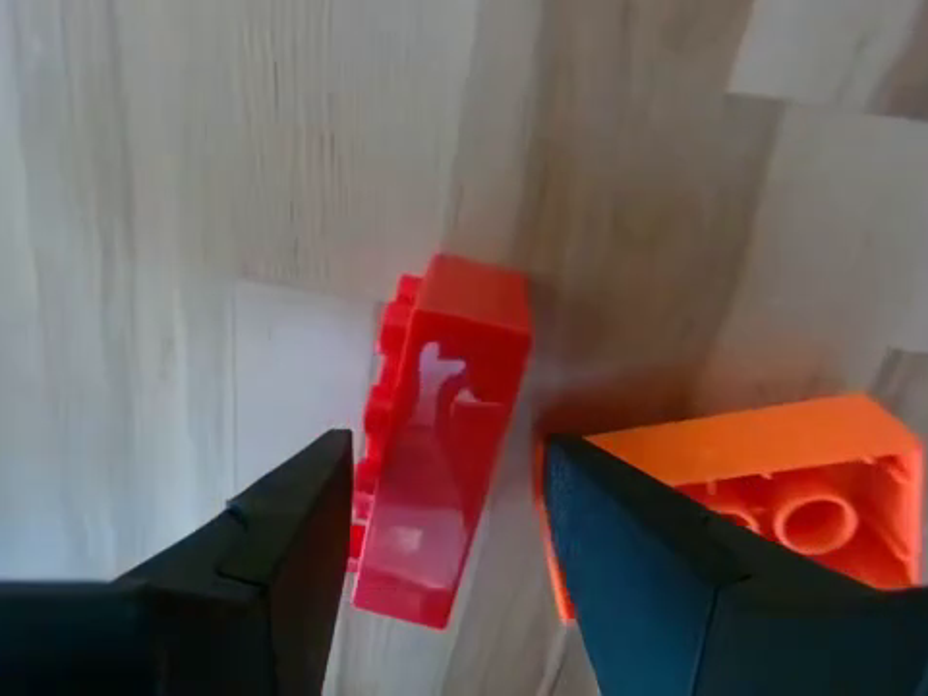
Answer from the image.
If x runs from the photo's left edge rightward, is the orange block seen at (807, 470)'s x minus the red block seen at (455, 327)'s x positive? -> Yes.
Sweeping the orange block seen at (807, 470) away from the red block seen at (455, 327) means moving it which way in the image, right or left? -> Right.
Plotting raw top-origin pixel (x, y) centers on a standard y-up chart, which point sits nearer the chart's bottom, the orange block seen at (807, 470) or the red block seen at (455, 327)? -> The red block.
